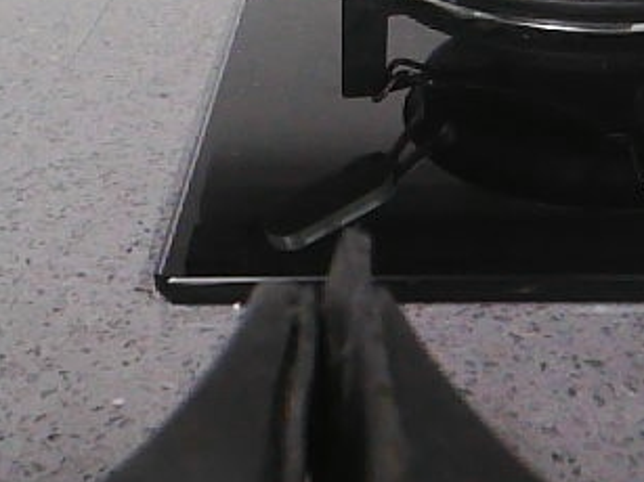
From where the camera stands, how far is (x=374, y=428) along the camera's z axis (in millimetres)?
81

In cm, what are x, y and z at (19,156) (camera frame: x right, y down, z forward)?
(-9.4, -2.7, 32.1)

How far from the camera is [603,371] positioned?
0.225 meters

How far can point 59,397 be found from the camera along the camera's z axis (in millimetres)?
225

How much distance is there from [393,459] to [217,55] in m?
0.323

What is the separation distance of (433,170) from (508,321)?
0.068 meters

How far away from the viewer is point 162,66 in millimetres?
379

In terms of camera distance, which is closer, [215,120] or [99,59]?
[215,120]

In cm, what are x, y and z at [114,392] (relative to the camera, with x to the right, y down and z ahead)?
(-4.4, 3.2, 22.5)

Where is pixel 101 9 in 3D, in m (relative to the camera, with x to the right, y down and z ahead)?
(-0.094, -0.099, 0.432)

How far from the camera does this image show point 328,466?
3.86 inches

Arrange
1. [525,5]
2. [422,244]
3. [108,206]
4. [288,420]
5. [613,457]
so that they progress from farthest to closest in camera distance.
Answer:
[525,5]
[108,206]
[422,244]
[613,457]
[288,420]

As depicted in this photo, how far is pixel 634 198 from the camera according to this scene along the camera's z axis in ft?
0.910

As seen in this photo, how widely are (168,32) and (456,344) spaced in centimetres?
22.4

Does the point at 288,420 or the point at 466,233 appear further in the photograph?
the point at 466,233

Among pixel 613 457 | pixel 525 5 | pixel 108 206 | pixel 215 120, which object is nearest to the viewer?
pixel 613 457

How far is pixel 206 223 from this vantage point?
0.903 feet

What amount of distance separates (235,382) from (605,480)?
5.10 inches

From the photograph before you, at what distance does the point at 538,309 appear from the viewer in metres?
0.243

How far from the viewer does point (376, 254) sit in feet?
0.855

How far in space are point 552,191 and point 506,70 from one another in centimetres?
8.0

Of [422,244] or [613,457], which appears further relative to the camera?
[422,244]
